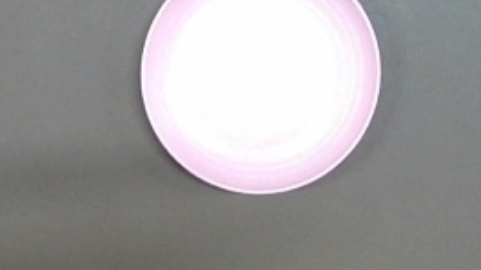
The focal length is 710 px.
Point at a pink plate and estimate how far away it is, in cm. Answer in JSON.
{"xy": [262, 58], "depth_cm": 58.7}
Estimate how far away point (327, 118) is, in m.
0.591
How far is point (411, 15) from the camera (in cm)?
58.5
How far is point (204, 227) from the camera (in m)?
0.622
